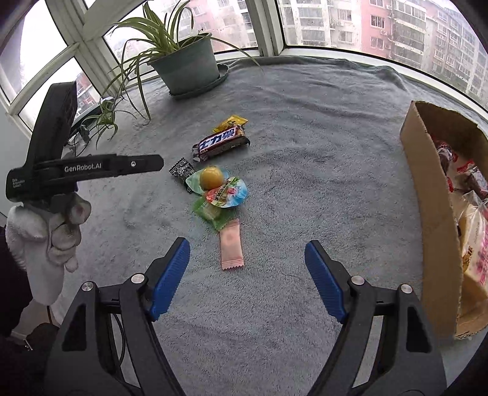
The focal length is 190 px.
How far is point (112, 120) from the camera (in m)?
0.371
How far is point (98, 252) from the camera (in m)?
0.216
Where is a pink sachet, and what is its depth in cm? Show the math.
Location: (231, 245)
Edges: (219, 245), (241, 243)
Size in the image = √((241 − 219)² + (245 − 243)²) = 22 px
Real size ≈ 2.2 cm
Distance = focal length × real size ÷ size in the image = 190 × 2.2 ÷ 22 = 19.0 cm
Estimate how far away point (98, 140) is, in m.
0.385
